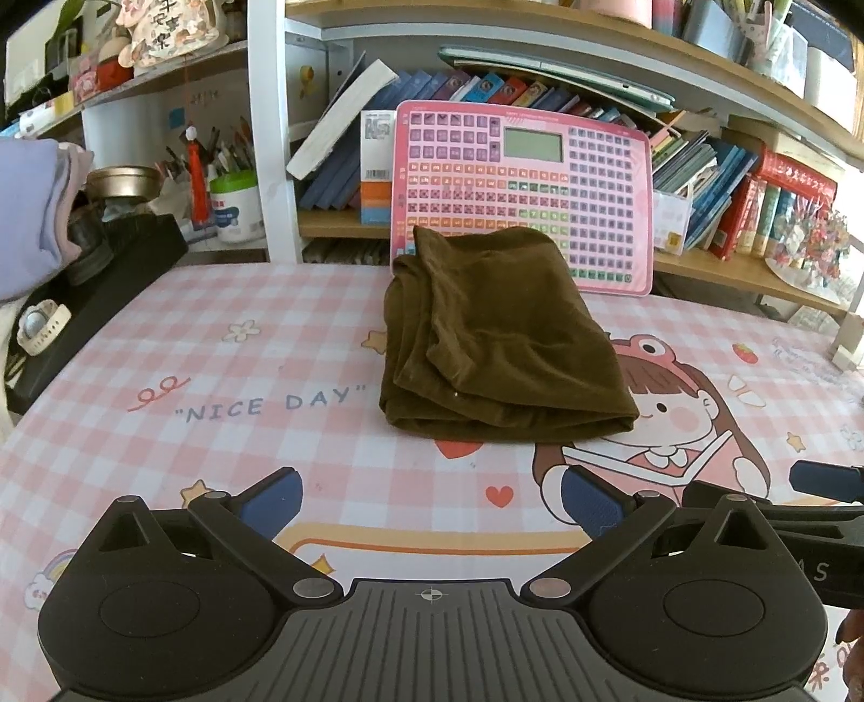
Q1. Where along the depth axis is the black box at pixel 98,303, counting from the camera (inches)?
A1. 13.7 in

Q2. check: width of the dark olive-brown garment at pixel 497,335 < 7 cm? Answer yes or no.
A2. no

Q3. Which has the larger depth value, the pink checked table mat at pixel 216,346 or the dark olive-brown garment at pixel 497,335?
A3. the pink checked table mat

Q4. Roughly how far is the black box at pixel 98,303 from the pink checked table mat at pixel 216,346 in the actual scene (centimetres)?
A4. 20.1 cm

